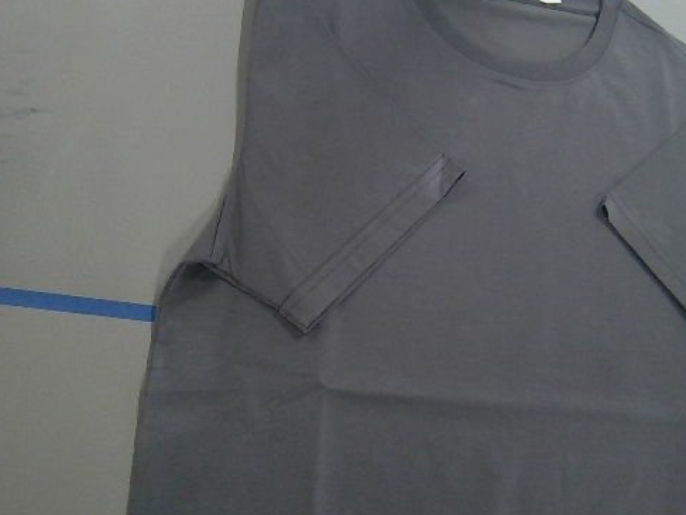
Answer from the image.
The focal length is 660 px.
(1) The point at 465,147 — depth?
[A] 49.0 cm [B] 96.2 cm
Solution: A
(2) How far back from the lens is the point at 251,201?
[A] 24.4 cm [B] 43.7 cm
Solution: B
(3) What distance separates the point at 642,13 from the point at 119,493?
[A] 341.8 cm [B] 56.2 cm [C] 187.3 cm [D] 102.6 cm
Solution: B
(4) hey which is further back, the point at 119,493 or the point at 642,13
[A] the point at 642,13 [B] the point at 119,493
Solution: A
